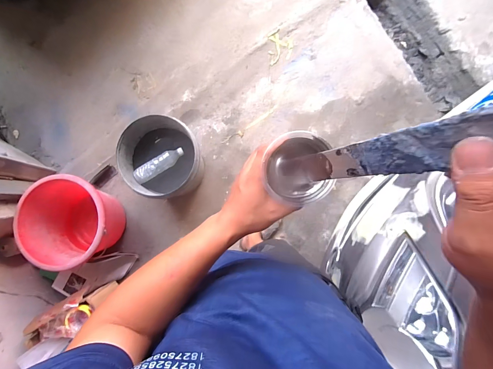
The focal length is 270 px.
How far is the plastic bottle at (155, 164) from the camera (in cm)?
110.1
